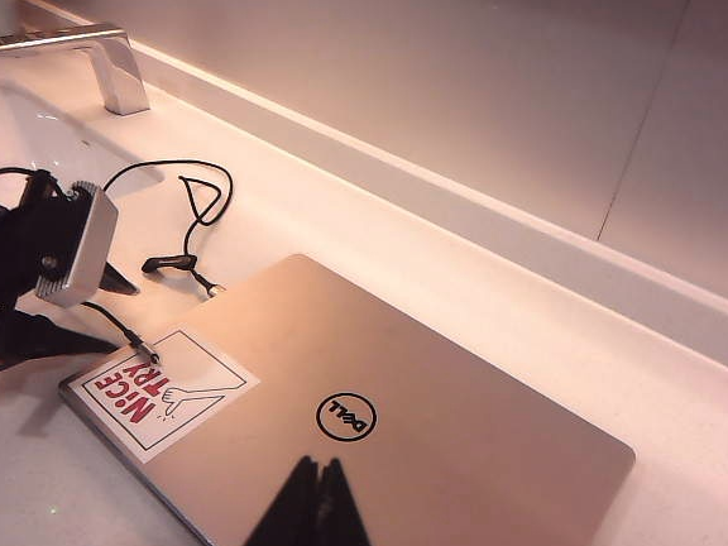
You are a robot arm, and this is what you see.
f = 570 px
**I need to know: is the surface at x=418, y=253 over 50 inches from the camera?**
no

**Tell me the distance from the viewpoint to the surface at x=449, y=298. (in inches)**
The distance between the lens and the surface at x=449, y=298 is 21.0 inches.

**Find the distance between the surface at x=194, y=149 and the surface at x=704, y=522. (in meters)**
The estimated distance from the surface at x=704, y=522 to the surface at x=194, y=149 is 0.648 meters.

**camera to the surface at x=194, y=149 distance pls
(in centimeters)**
The camera is separated from the surface at x=194, y=149 by 73.1 centimeters.

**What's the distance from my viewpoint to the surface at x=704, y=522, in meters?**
The z-distance from the camera to the surface at x=704, y=522 is 0.369 meters.

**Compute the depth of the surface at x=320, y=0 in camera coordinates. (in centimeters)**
Measured from the camera, the surface at x=320, y=0 is 62.1 centimeters away.

